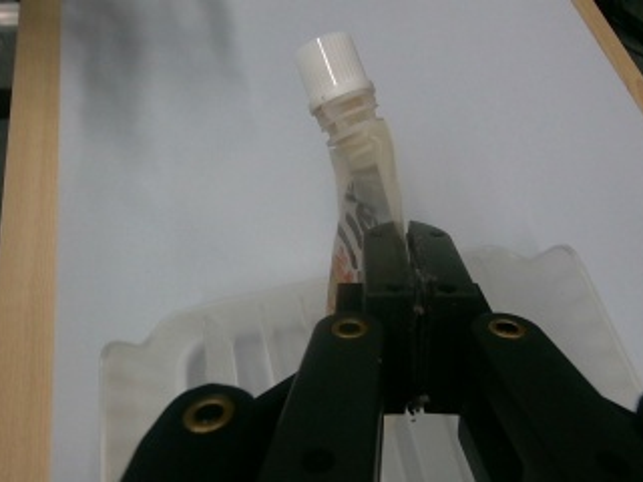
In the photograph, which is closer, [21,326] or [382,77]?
[21,326]

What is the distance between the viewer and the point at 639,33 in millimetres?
1289

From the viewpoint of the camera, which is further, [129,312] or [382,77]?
[382,77]

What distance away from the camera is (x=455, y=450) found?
0.258 m

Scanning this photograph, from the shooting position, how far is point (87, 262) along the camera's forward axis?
312 mm

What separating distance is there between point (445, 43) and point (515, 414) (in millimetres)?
421

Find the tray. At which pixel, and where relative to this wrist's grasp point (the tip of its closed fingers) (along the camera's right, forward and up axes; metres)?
[216,342], offset (-0.086, 0.179, -0.059)

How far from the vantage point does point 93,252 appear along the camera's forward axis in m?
0.315

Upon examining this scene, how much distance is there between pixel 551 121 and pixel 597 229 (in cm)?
10.9

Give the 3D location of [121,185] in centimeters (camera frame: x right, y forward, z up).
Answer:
(-14.8, 33.8, 4.1)

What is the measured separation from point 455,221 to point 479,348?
272 millimetres

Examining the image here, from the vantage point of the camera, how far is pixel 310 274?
310 mm

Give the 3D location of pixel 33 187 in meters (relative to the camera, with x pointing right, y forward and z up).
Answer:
(-0.222, 0.357, 0.041)

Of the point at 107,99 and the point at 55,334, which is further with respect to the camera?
the point at 107,99

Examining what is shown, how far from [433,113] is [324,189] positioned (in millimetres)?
123

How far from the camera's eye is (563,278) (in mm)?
227

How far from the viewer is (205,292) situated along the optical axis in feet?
0.998

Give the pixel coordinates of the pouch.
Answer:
[366, 181]

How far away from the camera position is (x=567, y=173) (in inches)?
13.73
